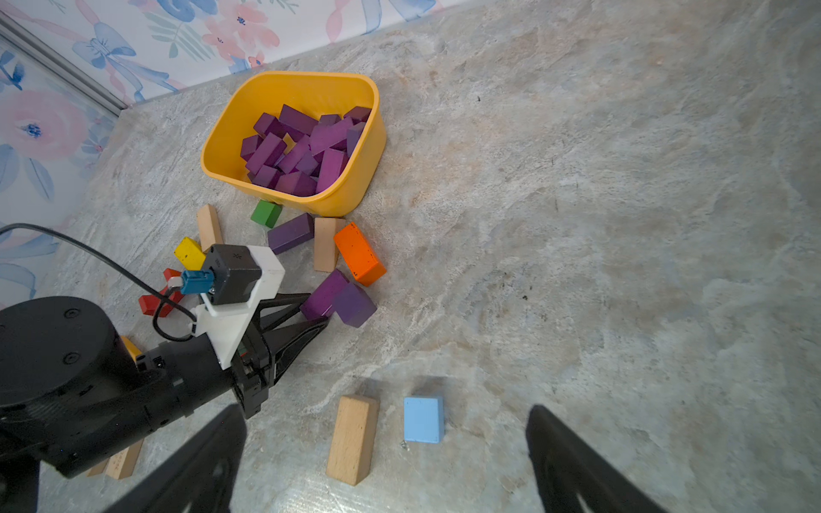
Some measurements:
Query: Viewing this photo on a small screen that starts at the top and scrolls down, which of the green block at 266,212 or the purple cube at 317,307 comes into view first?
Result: the green block
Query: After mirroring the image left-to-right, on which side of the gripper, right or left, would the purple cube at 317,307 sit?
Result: right
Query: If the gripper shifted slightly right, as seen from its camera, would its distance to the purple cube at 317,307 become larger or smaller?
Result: larger
